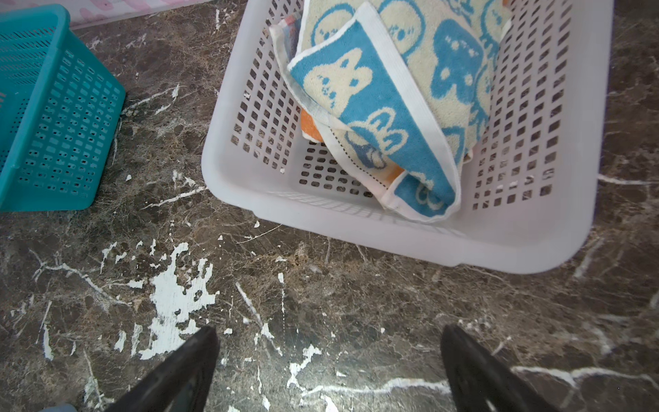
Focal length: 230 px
**distance from camera to the orange towel at (309, 126) in mm? A rough figure will do. Answer in JSON.**
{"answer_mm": 273}

**Where do I need to move, side to side and up and down, to be pointing at the blue rabbit towel at (374, 106) in mm? A rough figure will do. Answer in JSON. Count left and up as positive.**
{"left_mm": -44, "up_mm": 69}

**Would a move to the left bring the gripper in line with the white basket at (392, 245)? Answer in JSON.**
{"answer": false}

**how much do we shift the wrist sideways to center the fingers on the towels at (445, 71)
In mm, please. A rough figure will do. Answer in JSON. Count left as positive.**
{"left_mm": -98}

**On which side, left or right, of the fingers is the orange towel at (309, 126)? Answer in JSON.**
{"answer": "left"}

**What is the depth gap between the gripper fingertips and the white basket, along the approach direction only in mm? A rough figure will do. Answer in JSON.**
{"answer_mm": 61}

**Given the gripper's current pointing direction, how far ahead of the fingertips is the towels in mm? A rough figure will do. Answer in JSON.**
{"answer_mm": 151}

